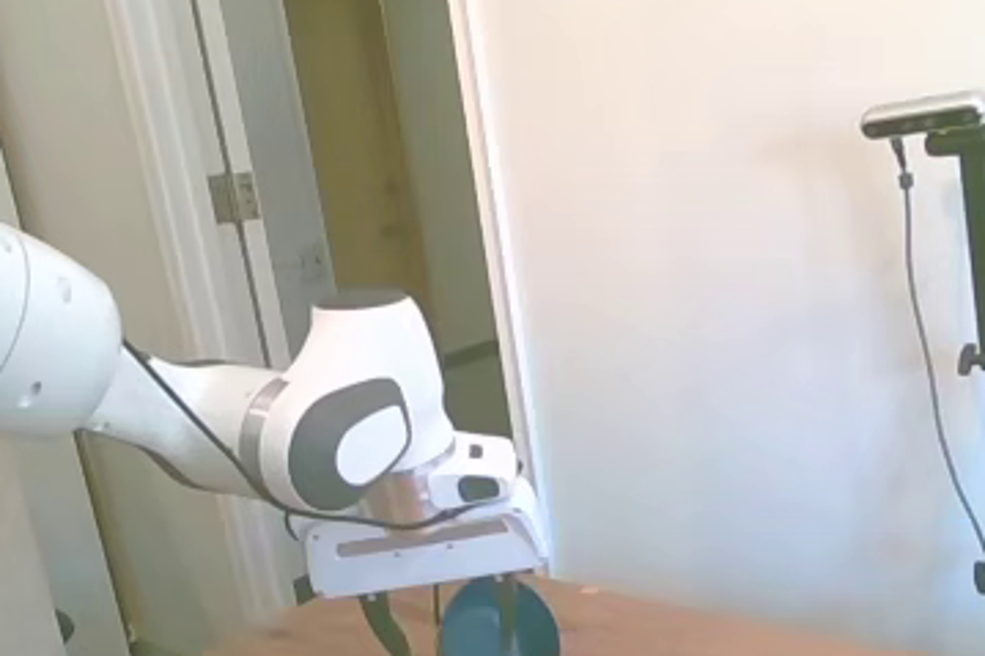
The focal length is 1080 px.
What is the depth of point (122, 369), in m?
0.71
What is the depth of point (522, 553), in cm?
88.4
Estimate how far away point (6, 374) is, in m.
0.52
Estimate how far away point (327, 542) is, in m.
0.87
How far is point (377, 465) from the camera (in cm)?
75.2
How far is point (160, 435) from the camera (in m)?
0.75
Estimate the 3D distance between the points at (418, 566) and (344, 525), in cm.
7.0
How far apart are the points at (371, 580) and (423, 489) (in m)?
0.11
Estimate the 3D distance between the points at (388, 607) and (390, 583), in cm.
3.1
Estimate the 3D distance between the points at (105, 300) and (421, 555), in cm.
37.4
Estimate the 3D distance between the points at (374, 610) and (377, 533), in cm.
8.0
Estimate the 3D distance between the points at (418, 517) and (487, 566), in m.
0.09
